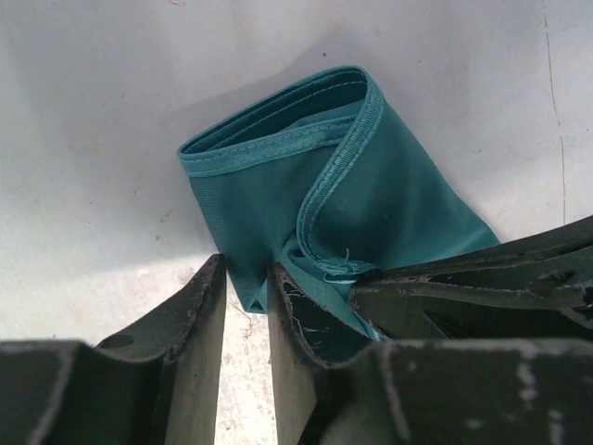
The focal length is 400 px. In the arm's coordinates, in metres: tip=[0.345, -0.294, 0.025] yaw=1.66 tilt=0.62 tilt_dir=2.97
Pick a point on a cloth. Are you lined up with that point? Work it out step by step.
Cloth: at (328, 199)
Spot straight below the gripper: (243, 271)
Error right in the picture ≈ 0.027 m
Error up in the picture ≈ 0.029 m
Picture right, in the arm's axes = (cos(yaw), sin(yaw)) = (cos(1.66), sin(1.66)) = (-0.089, 0.996)
Picture up, in the arm's axes = (-sin(yaw), cos(yaw)) = (-0.996, -0.089)
Move = error right · picture right + error up · picture up = 0.027 · (-0.089, 0.996) + 0.029 · (-0.996, -0.089) = (-0.031, 0.024) m
Goal = tip + move = (0.345, -0.294) + (-0.031, 0.024) = (0.314, -0.270) m
Length of the move = √((-0.031)² + 0.024²) = 0.039 m
Lined up (within 0.02 m)? 0.039 ≥ 0.02, so no
